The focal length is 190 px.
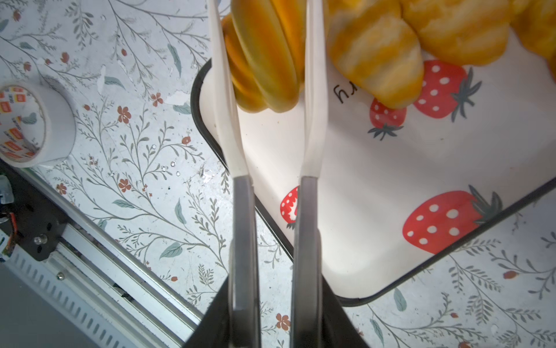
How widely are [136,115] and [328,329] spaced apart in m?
0.263

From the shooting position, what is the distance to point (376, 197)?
191 mm

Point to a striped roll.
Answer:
(264, 60)

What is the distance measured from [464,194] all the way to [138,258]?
36.0 centimetres

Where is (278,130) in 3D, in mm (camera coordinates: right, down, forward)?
(3, -38, 198)

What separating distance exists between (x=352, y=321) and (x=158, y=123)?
0.296 meters

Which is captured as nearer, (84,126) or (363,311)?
(363,311)

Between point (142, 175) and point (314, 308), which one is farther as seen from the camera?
point (142, 175)

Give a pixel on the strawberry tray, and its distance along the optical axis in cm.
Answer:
(391,180), 18.7 cm

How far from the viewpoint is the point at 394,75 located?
0.495ft

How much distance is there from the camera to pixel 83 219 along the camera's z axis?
249 mm

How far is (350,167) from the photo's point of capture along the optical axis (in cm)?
19.2

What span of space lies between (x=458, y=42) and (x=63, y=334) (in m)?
0.541

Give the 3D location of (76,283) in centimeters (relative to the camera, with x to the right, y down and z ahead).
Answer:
(-26.2, 13.9, 25.6)

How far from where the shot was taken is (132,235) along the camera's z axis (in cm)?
24.0

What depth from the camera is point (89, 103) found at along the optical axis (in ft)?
0.764

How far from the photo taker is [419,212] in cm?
18.6

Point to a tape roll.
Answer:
(32, 126)

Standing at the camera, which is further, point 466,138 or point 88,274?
point 88,274

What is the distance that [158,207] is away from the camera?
0.759 feet
